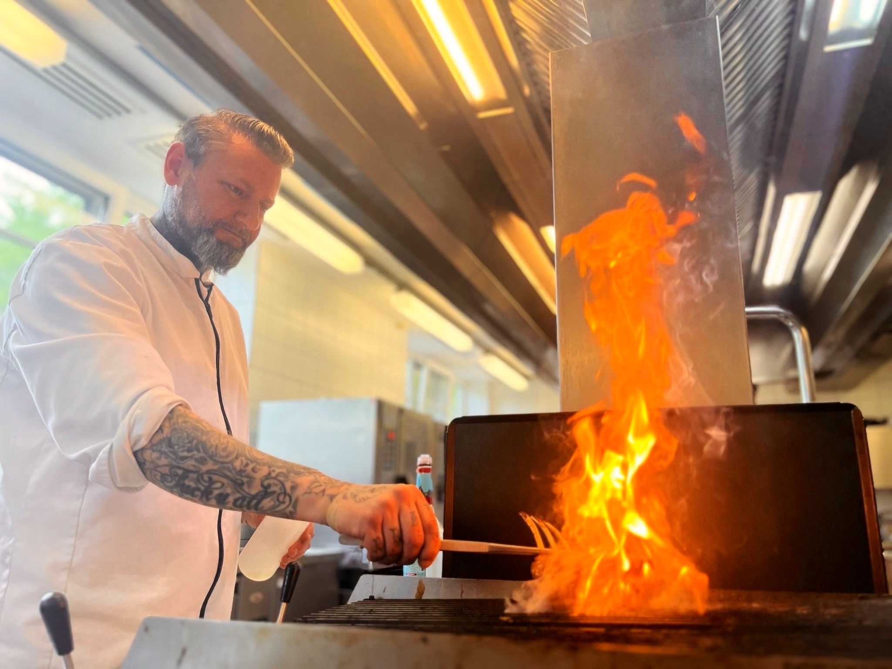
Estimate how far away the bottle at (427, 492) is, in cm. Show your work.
Opposite edges: (425, 453), (414, 576)
Physical span ≈ 33.9 cm
Span in pixels = √((425 - 414)² + (576 - 453)²) = 123 px
Focal length ≈ 670 px
Distance from the camera = focal length · physical span / span in pixels = 670 · 33.9 / 123 = 184.7 cm
